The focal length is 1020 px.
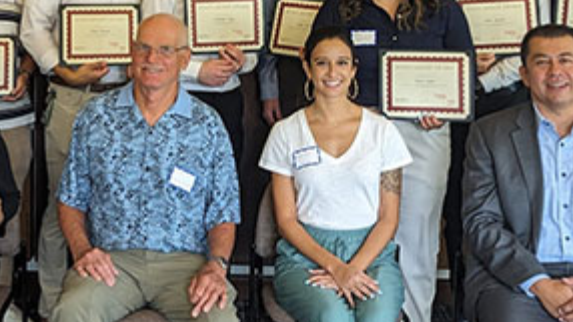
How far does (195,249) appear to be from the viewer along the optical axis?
344 centimetres

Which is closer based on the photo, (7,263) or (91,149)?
(91,149)

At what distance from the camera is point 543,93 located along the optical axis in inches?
138

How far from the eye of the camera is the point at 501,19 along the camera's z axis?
4231mm

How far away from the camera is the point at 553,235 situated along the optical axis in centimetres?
353

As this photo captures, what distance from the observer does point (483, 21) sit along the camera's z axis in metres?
4.25

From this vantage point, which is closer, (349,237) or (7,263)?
(349,237)

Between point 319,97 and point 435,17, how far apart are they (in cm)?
67

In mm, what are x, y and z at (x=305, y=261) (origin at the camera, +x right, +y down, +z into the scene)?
(61, 341, 3515)

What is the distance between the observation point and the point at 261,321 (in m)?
3.54

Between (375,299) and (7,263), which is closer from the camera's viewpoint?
(375,299)

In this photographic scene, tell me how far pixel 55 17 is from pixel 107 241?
139cm

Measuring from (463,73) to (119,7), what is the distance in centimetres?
141

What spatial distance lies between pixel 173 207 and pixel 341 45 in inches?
31.4

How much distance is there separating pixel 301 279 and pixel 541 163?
89cm

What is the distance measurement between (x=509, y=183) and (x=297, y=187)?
0.70 metres

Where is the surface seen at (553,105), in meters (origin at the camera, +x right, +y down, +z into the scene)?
(0.87, -0.19, 3.52)

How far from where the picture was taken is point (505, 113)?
360 cm

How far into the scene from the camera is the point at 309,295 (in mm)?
3352

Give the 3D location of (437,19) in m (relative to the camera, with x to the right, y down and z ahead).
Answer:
(0.56, -0.54, 3.96)

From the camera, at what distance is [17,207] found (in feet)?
11.3
